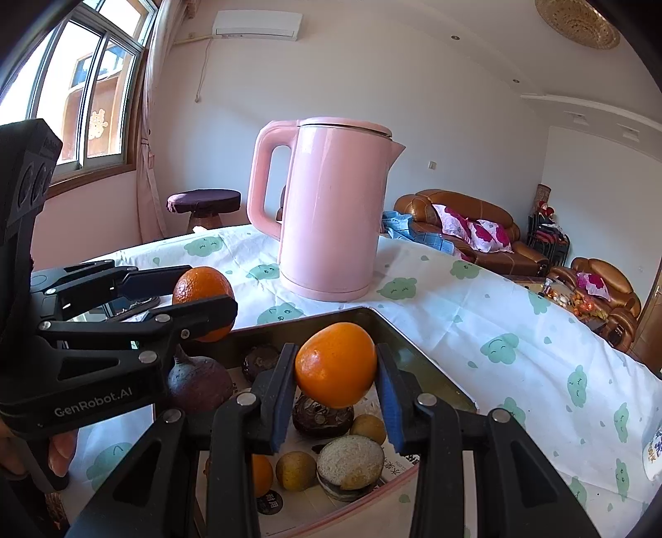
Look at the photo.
> From the camera's point of view, is the cut fruit near (349, 465) or the spot at pixel (418, 105) farther away?
spot at pixel (418, 105)
> Report the depth value at the spot at pixel (270, 184). Give it in metres. Digits only.
2.16
> Which is farther out, the spot at pixel (368, 416) or the spot at pixel (479, 229)?
spot at pixel (479, 229)
> Estimate the distance from the camera to the spot at pixel (453, 228). Give it in metres. Digits only.
2.12
> I want to know how far the spot at pixel (382, 94) is from the camera. Give it in metres. Digits only.
2.00
> In this picture, how far from the camera is the spot at pixel (433, 229)? Give it in metres. Digits only.
2.15
> Please compute the straight-line distance between the cut fruit near (349, 465) and the spot at pixel (479, 229). Give it in metres. Digits only.
2.74
